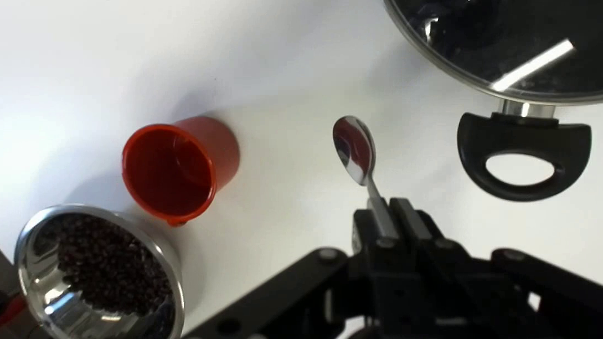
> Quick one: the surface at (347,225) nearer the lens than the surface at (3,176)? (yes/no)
yes
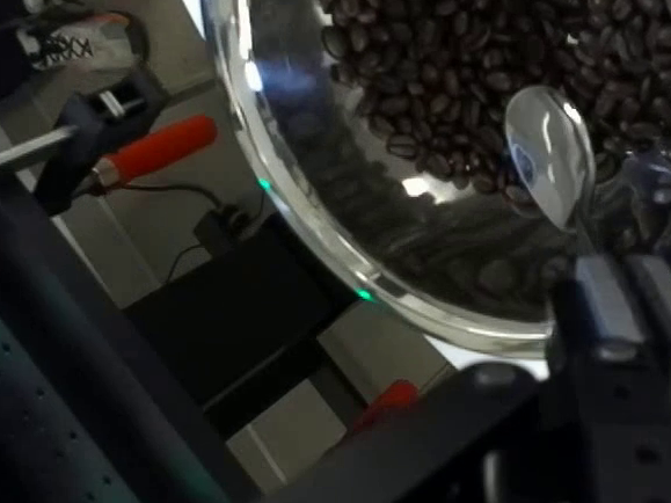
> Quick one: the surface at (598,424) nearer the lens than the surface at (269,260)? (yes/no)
yes
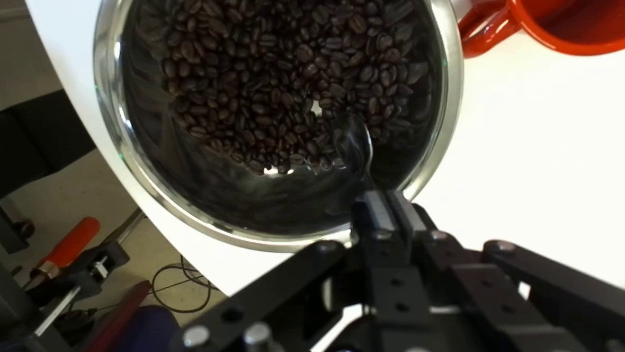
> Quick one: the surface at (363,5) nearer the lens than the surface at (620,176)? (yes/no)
yes
